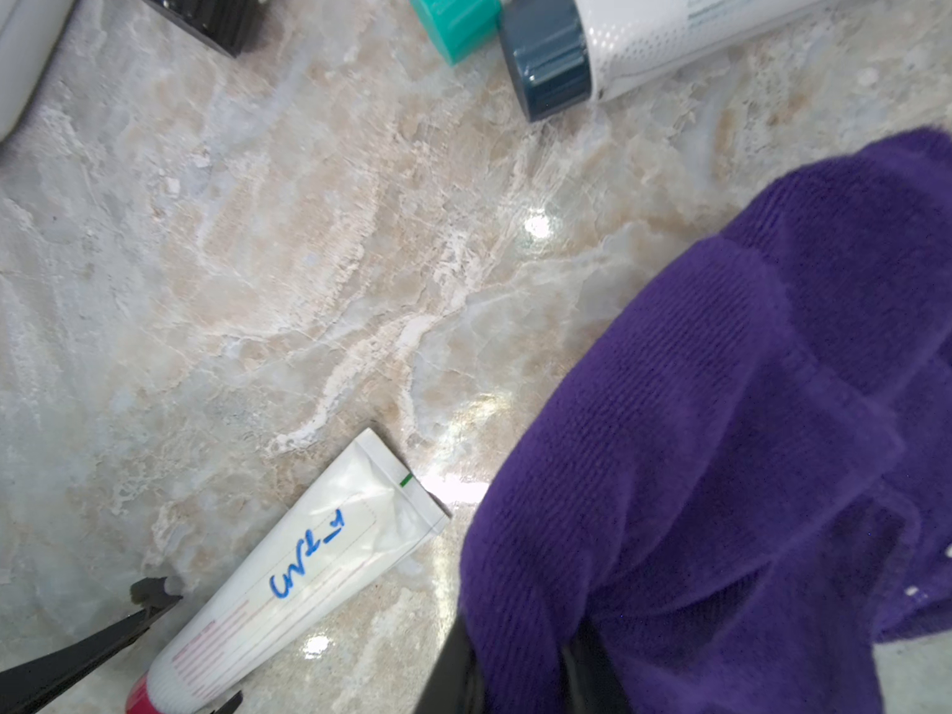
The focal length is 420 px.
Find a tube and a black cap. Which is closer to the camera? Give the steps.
Tube: at (366, 515), depth ≈ 17.9 cm
Black cap: at (544, 42), depth ≈ 11.0 cm
Compare the depths: 11.0 < 17.9
Closer to the camera: black cap
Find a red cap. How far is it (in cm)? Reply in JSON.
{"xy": [139, 709], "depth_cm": 19.2}
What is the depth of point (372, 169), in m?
0.150
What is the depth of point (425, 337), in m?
0.160
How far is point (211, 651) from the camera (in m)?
0.187
